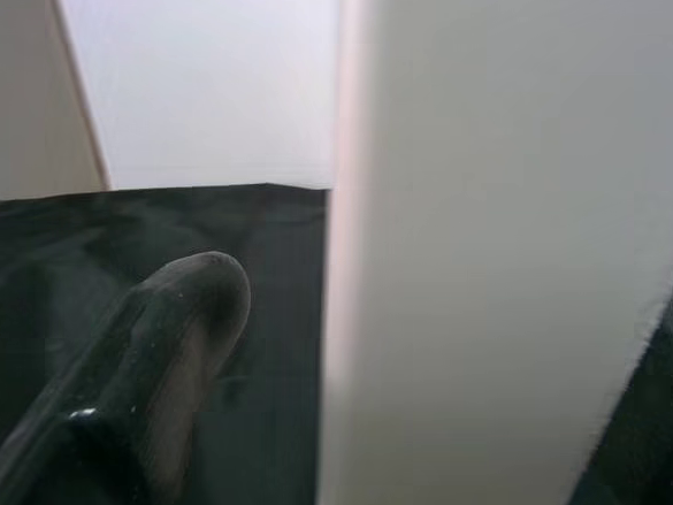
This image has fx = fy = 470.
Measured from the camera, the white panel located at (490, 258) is 6 centimetres away.
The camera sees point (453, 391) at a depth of 6 centimetres.
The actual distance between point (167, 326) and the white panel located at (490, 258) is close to 5 centimetres.
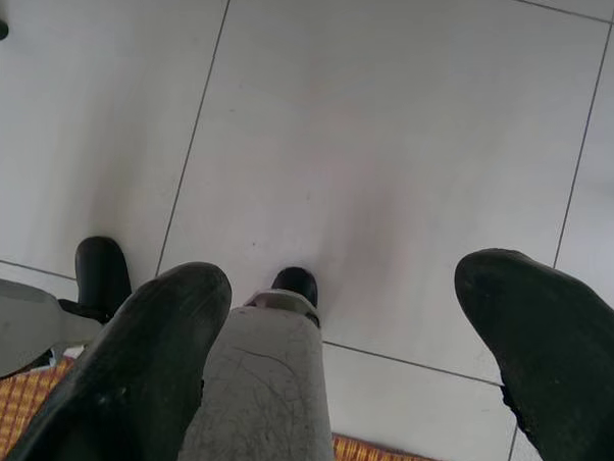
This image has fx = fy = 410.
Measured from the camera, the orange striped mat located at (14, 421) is 62 centimetres away.
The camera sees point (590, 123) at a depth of 60 centimetres.
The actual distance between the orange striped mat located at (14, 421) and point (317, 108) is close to 65 centimetres.
